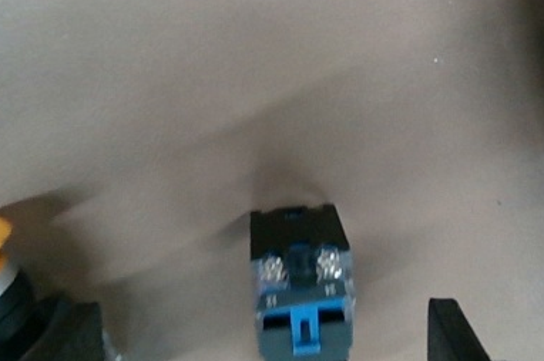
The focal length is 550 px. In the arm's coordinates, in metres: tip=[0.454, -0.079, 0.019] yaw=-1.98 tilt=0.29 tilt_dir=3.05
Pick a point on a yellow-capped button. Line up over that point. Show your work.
Yellow-capped button: pixel (299, 283)
Where the gripper would land: (268, 312)
Error right in the image ≈ 0.009 m
Error up in the image ≈ 0.009 m
Image right, in the arm's axes = (cos(yaw), sin(yaw)) = (cos(-1.98), sin(-1.98)) = (-0.398, -0.917)
Image up, in the arm's axes = (-sin(yaw), cos(yaw)) = (0.917, -0.398)
Move = error right × image right + error up × image up = 0.009 × (-0.398, -0.917) + 0.009 × (0.917, -0.398) = (0.005, -0.012) m
Target = tip + move = (0.454, -0.079) + (0.005, -0.012) = (0.459, -0.091) m
Distance to move = √(0.005² + (-0.012)²) = 0.013 m
Lined up to begin with (within 0.02 m)? 0.013 < 0.02, so yes
